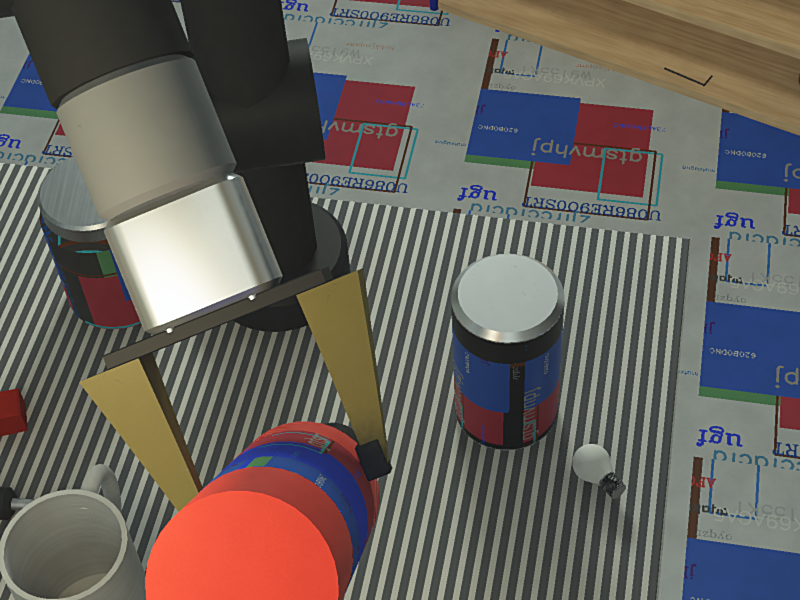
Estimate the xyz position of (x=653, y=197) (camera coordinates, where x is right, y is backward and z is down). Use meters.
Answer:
(0.371, -2.148, -0.150)

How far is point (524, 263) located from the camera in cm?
86.4

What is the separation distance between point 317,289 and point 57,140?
1.823 metres

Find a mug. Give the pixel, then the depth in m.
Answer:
(73, 546), 0.853 m

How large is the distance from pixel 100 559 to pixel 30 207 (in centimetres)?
31.9

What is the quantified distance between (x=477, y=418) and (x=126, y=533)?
0.232 metres

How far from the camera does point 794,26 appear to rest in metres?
2.126

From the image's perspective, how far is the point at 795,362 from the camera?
76.90 inches

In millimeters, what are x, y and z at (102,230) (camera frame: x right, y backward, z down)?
(-187, -923, -44)

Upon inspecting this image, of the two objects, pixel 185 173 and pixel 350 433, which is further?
pixel 350 433

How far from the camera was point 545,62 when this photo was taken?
233.7 centimetres

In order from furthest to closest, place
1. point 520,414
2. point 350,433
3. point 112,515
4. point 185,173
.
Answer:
1. point 520,414
2. point 112,515
3. point 350,433
4. point 185,173

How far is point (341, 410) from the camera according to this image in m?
0.953

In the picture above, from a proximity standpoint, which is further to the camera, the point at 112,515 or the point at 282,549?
the point at 112,515

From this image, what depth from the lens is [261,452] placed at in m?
0.517

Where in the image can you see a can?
[507,350]

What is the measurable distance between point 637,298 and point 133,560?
15.41 inches

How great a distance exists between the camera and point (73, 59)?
1.741ft

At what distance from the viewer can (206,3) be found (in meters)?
0.808
